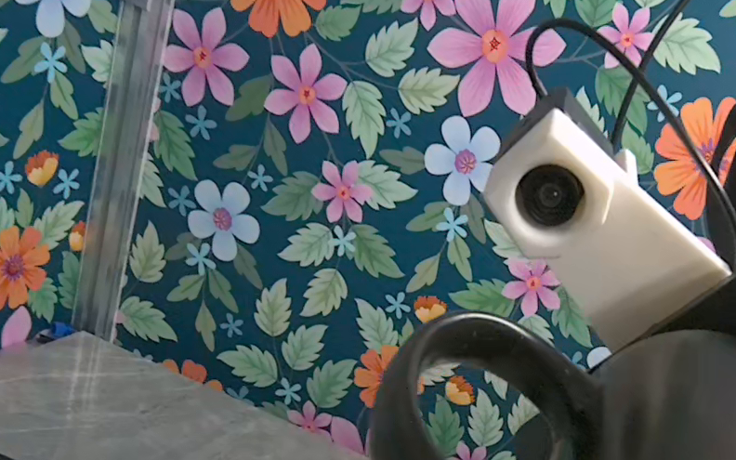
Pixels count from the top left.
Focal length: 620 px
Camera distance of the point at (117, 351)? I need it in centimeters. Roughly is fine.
About 81 cm
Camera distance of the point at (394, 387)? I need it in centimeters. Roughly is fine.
About 12 cm
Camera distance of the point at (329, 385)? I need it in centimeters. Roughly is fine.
About 81 cm
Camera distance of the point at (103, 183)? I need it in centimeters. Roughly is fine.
About 85 cm
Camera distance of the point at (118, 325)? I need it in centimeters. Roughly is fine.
About 90 cm
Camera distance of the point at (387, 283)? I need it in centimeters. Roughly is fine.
About 77 cm
